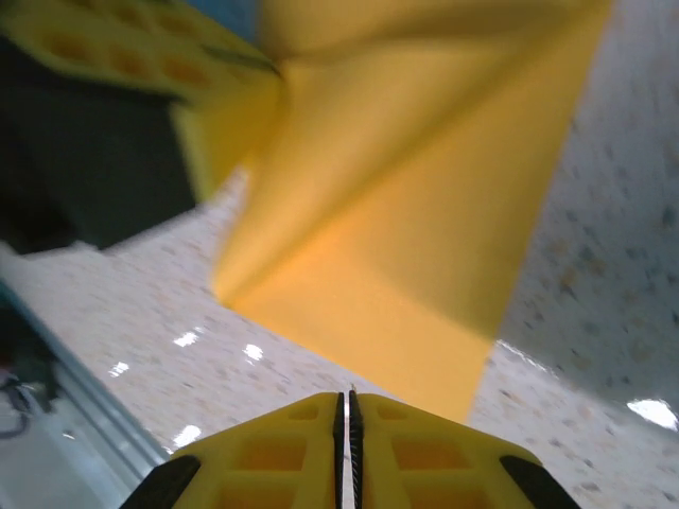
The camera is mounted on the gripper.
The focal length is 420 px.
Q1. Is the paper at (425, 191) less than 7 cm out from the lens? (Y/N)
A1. N

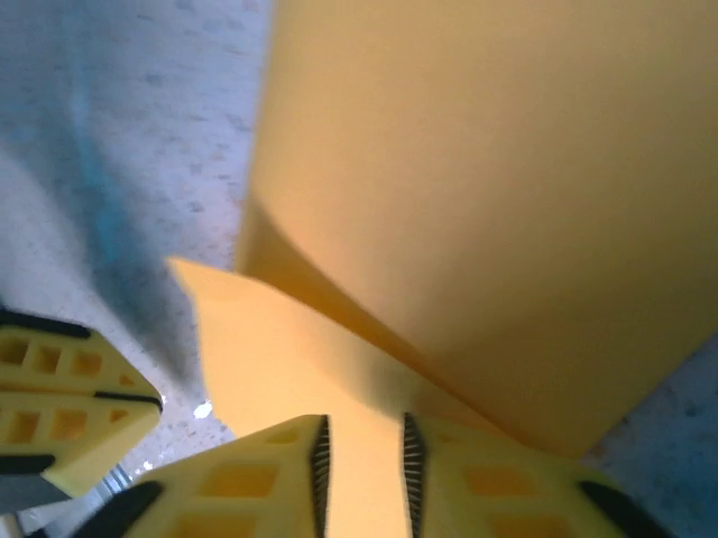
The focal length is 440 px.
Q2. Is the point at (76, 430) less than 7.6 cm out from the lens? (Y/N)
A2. N

